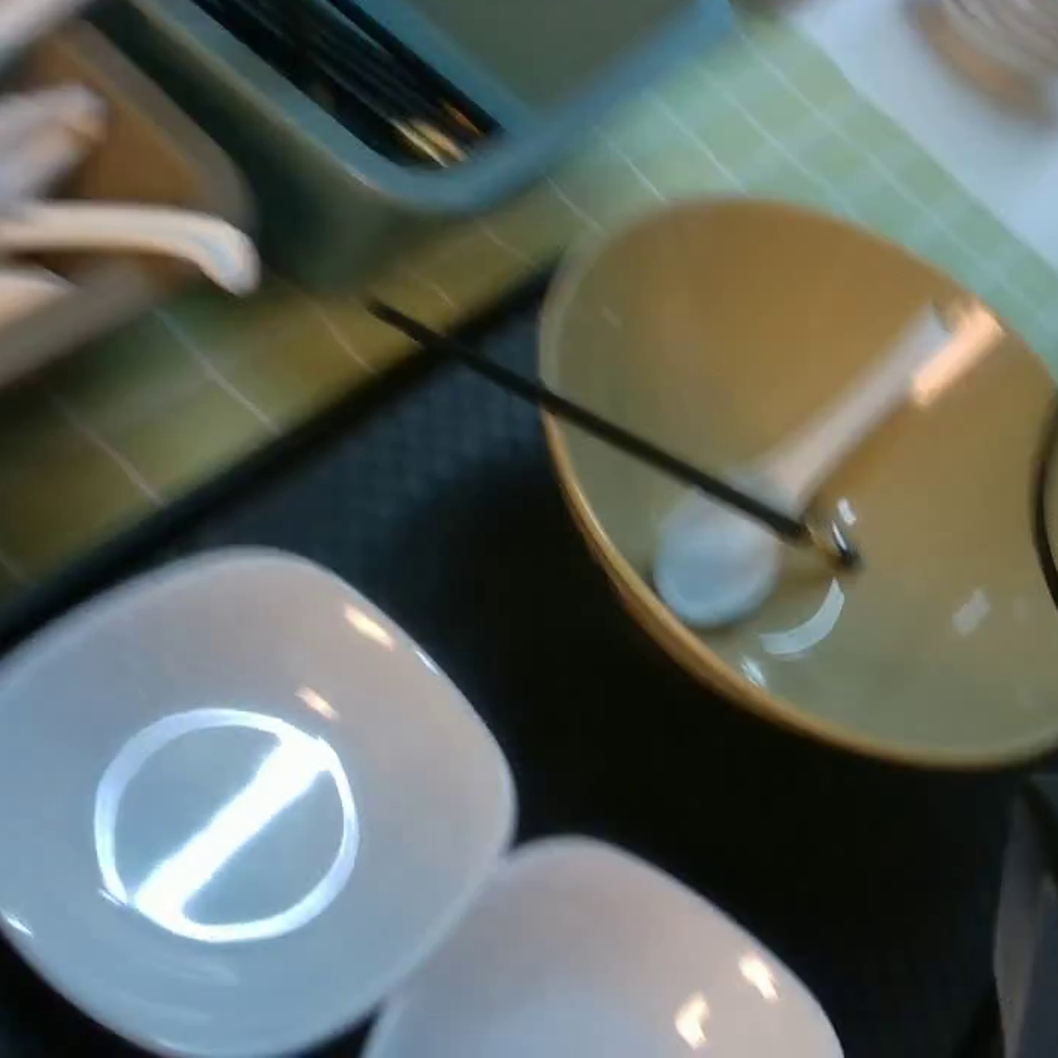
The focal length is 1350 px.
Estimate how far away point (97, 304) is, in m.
0.34
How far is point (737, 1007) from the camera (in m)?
0.38
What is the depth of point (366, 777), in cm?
37.8
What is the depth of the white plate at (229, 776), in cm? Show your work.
Actual size ≈ 12.6 cm
Opposite edges: (49, 626), (396, 983)
Size in pixels = √((396 - 49)² + (983 - 626)²) = 498 px
Distance = focal length · actual size / size in pixels = 1350 · 12.6 / 498 = 34.2 cm
